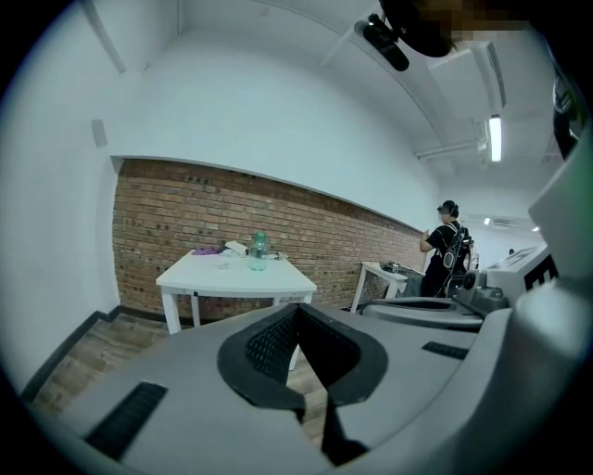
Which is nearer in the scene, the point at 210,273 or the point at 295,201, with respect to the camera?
the point at 210,273

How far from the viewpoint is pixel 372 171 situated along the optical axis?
1431mm

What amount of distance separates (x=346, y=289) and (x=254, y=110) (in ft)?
7.020

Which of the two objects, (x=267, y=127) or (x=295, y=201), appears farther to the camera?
(x=295, y=201)

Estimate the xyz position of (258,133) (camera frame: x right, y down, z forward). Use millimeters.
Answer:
(-286, -798, 923)

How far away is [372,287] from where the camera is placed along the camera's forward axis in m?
1.920

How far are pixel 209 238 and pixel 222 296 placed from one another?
2.045ft

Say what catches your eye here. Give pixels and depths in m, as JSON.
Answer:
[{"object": "white square-topped table", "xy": [208, 276], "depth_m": 0.636}]

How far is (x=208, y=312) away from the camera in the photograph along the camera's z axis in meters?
1.059

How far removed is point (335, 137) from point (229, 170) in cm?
104.9

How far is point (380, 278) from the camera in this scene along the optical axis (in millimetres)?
1975

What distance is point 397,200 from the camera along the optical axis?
67.43 inches

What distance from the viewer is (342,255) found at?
1577 mm

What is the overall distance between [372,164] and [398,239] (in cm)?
139.2

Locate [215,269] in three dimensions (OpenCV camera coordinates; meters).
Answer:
(-0.453, 0.191, 0.723)

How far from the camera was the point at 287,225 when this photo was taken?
4.169ft

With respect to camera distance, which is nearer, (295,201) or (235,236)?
(235,236)

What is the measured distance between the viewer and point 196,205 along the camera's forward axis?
0.953 meters
